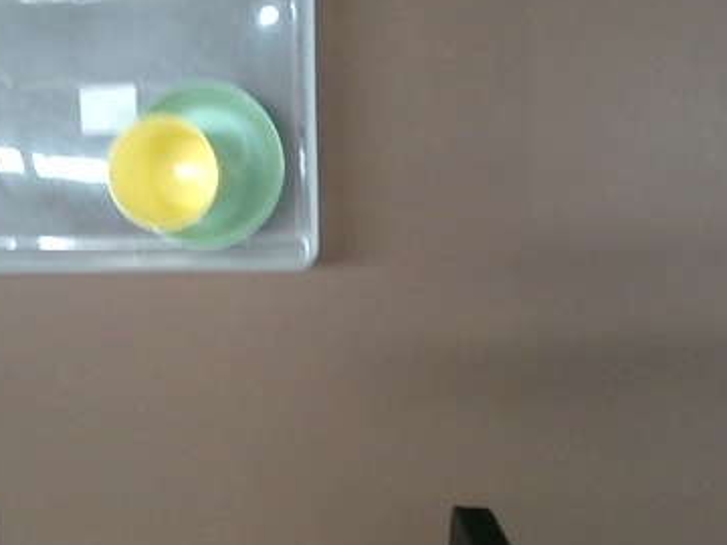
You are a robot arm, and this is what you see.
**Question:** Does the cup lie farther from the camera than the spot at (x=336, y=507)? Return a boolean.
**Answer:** false

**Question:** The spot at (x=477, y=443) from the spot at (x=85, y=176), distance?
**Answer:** About 37.5 cm apart.

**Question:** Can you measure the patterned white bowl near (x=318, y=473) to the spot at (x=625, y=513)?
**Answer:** This image doesn't seem to have a patterned white bowl in it.

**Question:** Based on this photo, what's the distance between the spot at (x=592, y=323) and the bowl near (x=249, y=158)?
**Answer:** Close to 29.4 cm.

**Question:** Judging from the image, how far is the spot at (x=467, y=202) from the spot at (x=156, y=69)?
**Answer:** About 26.3 cm apart.

